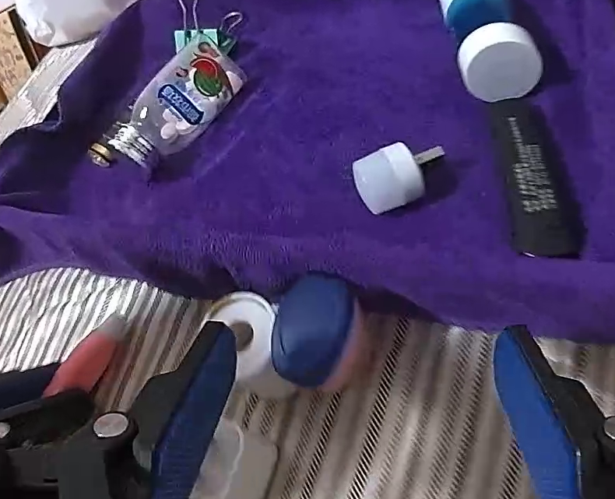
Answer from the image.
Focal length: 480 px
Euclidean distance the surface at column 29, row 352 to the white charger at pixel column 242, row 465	15.7 cm.
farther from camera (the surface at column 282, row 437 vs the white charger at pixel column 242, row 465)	The surface at column 282, row 437.
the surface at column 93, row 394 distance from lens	19.4 cm.
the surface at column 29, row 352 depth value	22.5 cm.
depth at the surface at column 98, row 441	7.5 cm.
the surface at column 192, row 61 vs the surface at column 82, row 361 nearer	The surface at column 82, row 361.
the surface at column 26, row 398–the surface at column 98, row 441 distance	14.0 cm.
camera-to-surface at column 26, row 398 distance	17.9 cm.
